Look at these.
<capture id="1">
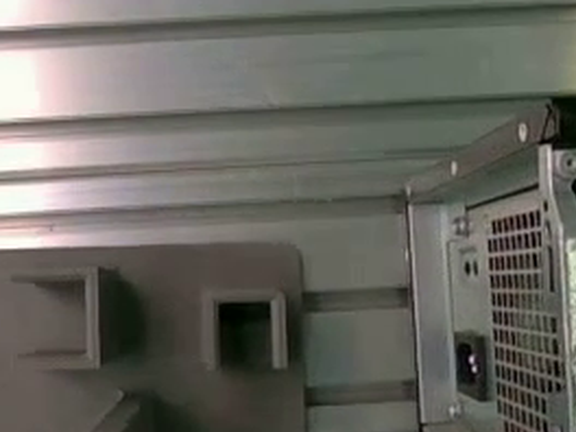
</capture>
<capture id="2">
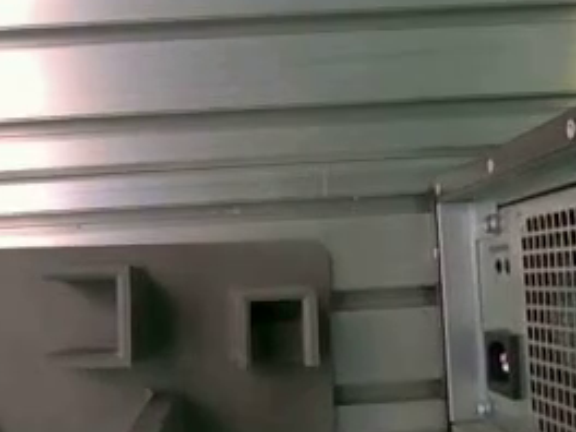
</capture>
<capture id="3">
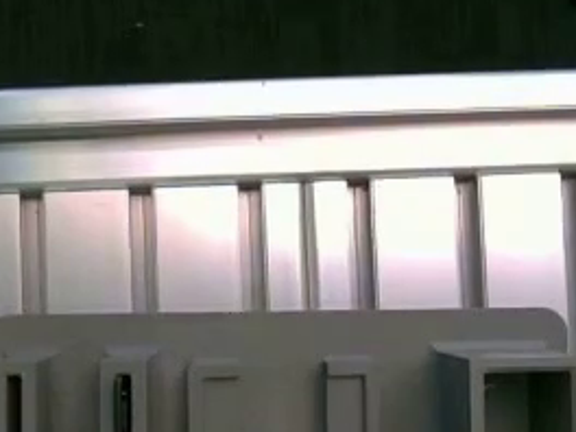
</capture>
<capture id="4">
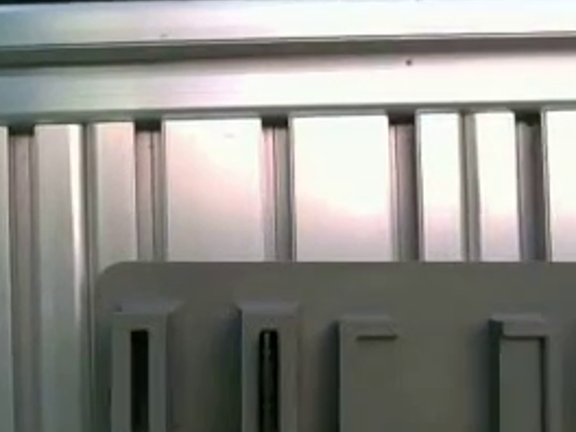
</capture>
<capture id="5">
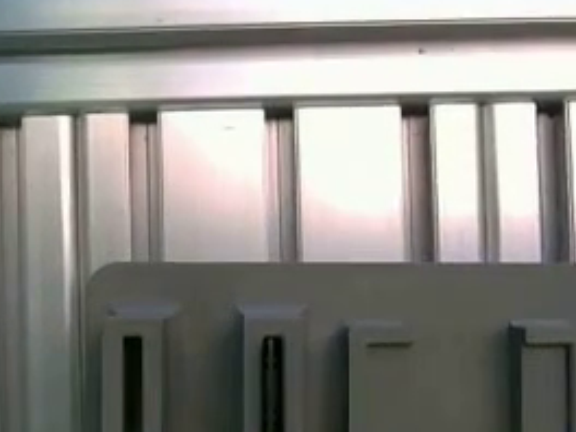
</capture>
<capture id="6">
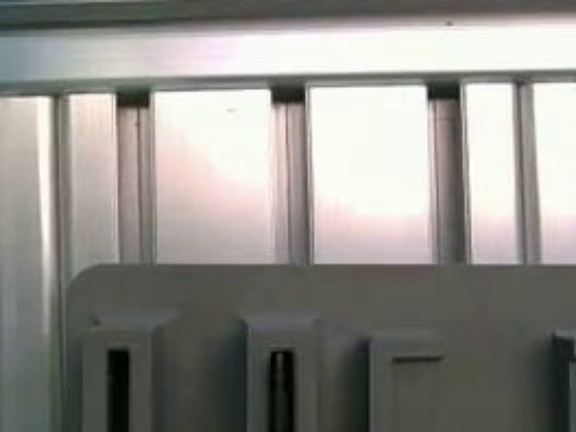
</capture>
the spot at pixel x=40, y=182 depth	217 mm
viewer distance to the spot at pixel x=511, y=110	226 mm
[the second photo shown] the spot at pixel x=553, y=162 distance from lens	245 mm
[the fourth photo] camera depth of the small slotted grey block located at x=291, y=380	245 mm
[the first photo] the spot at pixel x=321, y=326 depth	367 mm
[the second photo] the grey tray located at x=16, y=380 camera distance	348 mm
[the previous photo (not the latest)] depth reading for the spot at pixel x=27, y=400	242 mm
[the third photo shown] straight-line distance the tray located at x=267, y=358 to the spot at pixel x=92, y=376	62 mm
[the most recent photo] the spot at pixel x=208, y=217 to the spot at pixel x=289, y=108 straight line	35 mm
